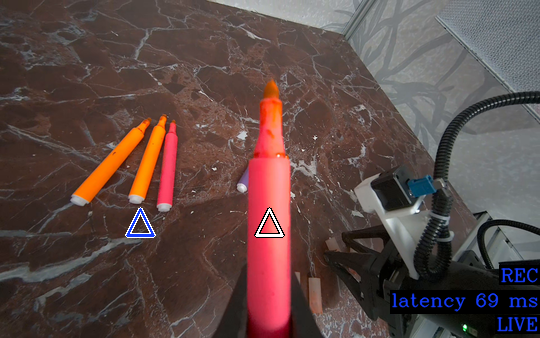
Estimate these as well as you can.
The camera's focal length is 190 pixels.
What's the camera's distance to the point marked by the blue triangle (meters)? ~0.210 m
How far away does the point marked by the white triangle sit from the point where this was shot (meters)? ~0.062 m
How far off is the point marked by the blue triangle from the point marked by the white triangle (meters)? ~0.209 m
